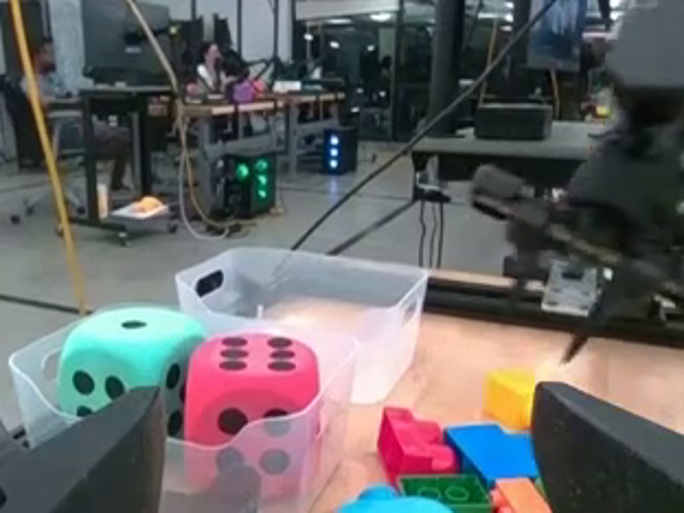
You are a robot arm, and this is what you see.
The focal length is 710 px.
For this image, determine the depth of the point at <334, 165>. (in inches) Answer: approximately 222.3 inches
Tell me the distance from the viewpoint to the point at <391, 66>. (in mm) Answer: approximately 5627 millimeters
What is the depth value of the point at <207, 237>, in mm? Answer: approximately 4398 millimeters
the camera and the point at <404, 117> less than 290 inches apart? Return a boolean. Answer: true
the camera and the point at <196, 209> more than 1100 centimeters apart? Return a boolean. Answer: false
